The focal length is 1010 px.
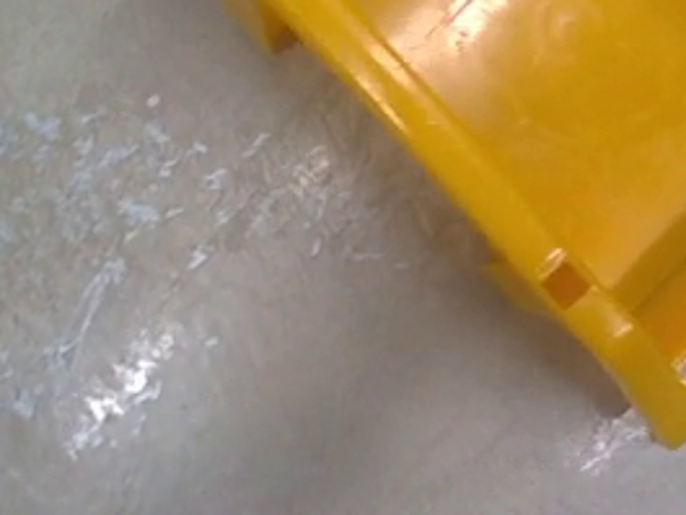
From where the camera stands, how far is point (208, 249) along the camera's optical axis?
0.873ft

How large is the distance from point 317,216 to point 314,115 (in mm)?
26

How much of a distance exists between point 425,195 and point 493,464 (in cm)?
7.3

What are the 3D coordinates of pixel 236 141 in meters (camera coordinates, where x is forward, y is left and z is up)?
(0.266, 0.026, 0.029)

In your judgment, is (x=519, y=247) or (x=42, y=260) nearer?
(x=519, y=247)

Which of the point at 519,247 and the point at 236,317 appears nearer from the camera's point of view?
the point at 519,247

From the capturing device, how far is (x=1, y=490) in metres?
0.266

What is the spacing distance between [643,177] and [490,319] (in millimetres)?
54

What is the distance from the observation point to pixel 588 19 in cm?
26.3

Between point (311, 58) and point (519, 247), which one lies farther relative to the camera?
point (311, 58)

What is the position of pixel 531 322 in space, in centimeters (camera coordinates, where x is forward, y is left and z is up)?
(26.4, -5.0, -1.7)

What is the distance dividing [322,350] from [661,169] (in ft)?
0.330

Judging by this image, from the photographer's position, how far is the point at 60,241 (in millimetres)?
267

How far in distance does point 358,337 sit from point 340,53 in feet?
0.315

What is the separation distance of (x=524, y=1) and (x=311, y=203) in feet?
0.245

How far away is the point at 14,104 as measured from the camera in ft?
0.877

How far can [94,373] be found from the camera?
26.6 cm

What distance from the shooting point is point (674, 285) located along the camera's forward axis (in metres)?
0.251

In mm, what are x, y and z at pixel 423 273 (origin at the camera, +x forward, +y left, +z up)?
(265, -21, -4)

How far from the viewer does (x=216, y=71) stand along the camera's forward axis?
0.267 m

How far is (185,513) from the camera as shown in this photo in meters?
0.265
